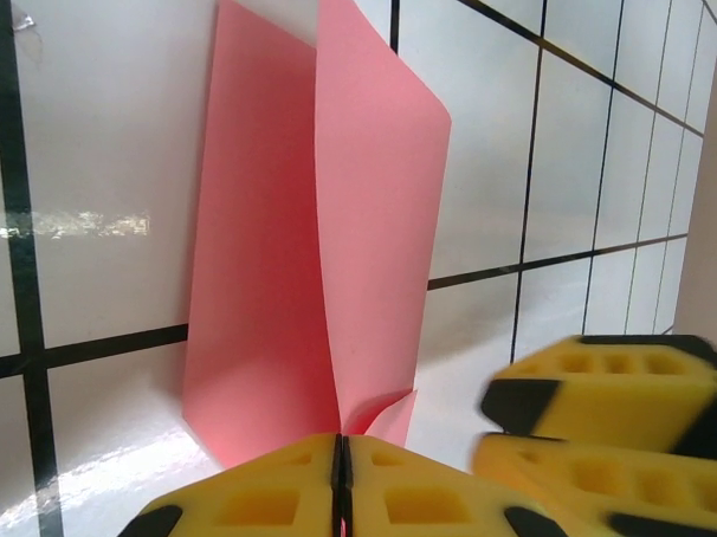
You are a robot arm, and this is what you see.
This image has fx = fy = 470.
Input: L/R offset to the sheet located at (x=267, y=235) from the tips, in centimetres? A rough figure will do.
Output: left by 2cm
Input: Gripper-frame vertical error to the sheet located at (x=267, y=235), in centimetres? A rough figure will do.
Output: up by 3cm
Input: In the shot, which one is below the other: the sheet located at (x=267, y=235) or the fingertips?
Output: the fingertips
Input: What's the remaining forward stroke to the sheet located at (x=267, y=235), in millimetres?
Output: 42mm
